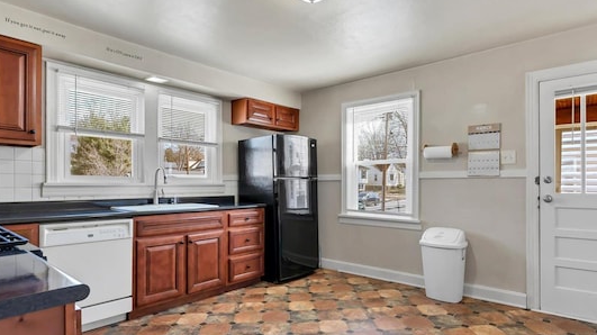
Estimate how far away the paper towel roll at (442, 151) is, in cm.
350.6
